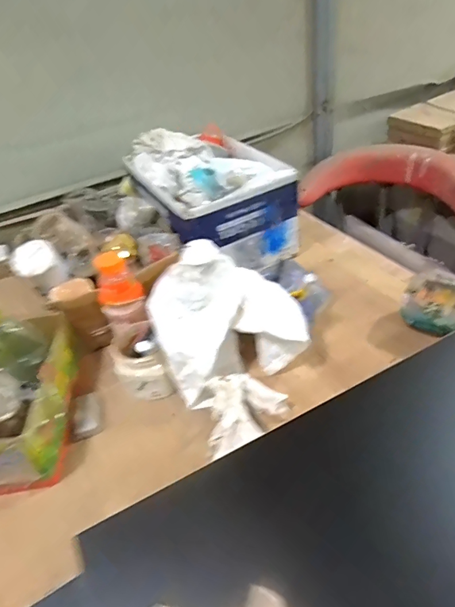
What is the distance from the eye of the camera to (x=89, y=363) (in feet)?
2.462

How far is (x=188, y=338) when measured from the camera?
2.024 ft

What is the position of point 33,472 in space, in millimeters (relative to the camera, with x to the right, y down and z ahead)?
(-246, 215, 551)

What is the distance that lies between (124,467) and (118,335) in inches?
8.01

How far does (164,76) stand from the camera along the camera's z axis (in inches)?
50.67

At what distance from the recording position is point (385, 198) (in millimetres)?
1337

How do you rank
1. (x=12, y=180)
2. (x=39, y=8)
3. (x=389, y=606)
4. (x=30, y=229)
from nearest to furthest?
(x=389, y=606)
(x=30, y=229)
(x=39, y=8)
(x=12, y=180)

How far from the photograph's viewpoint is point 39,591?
1.561 ft

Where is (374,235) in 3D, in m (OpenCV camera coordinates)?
(0.418, -0.192, 1.237)

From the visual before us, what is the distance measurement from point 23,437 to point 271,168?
64.8cm

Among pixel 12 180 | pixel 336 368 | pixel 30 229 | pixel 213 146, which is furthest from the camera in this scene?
pixel 12 180

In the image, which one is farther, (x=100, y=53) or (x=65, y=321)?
(x=100, y=53)

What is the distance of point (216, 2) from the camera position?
3.809 feet

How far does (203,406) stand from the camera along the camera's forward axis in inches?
25.36

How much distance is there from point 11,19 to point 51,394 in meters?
1.148

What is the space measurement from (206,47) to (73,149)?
519 mm

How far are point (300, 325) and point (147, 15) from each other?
107.4 centimetres

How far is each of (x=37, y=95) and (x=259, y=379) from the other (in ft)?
3.757

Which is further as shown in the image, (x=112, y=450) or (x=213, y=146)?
(x=213, y=146)

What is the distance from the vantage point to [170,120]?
4.441 feet

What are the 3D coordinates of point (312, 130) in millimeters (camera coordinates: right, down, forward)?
(245, -500, 1258)

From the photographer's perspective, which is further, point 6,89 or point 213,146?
point 6,89

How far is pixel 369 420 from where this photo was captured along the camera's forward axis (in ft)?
1.997
